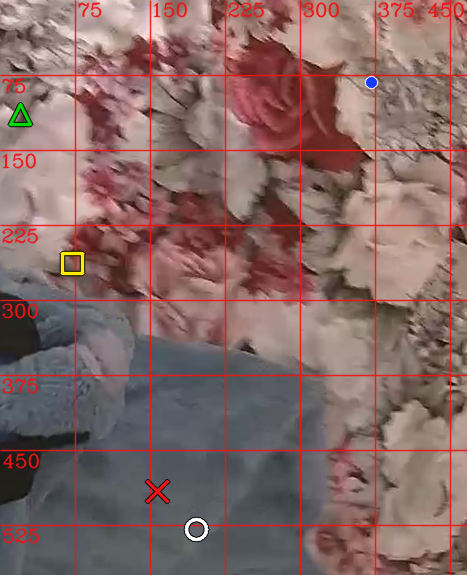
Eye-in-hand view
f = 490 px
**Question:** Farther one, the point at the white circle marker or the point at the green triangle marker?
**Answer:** point at the green triangle marker

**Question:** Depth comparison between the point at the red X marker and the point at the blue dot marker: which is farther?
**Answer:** point at the blue dot marker

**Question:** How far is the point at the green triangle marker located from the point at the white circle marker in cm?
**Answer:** 19.2

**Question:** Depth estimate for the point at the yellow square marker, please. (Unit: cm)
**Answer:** 21.0

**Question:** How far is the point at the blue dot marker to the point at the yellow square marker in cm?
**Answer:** 17.4

